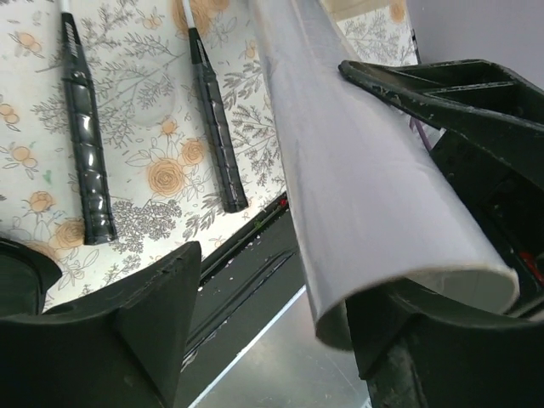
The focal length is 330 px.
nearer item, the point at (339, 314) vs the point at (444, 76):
the point at (339, 314)
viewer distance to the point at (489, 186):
164mm
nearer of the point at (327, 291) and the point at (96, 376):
the point at (96, 376)
